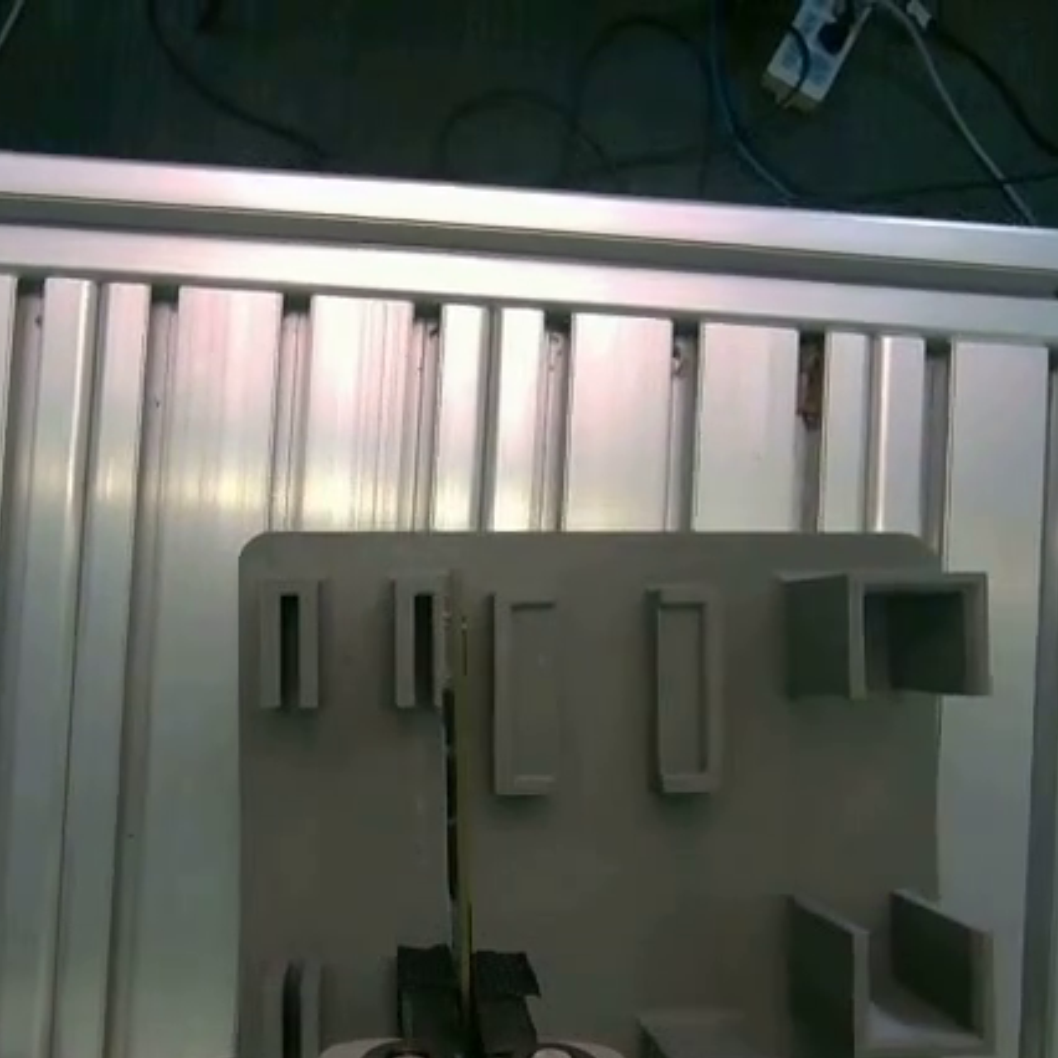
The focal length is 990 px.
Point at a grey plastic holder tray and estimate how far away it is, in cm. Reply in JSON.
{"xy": [699, 714], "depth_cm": 28.2}
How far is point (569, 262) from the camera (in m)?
0.303
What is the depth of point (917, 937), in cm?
27.7
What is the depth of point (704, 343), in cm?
30.0
